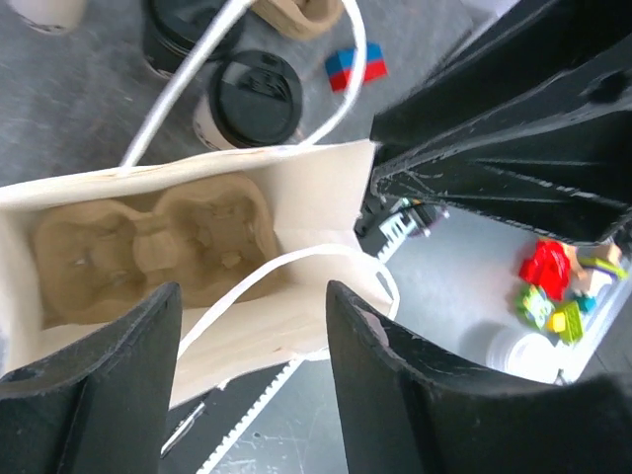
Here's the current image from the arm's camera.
Current distance from fingertips to the small red-and-blue block?
The fingertips are 43.7cm from the small red-and-blue block.
In the direction the fingers point, how far is the kraft-brown paper bag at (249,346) ahead of the jaws?
2.5cm forward.
How far the fingers are from the black lid at (255,93)?
Looks like 26.5cm.
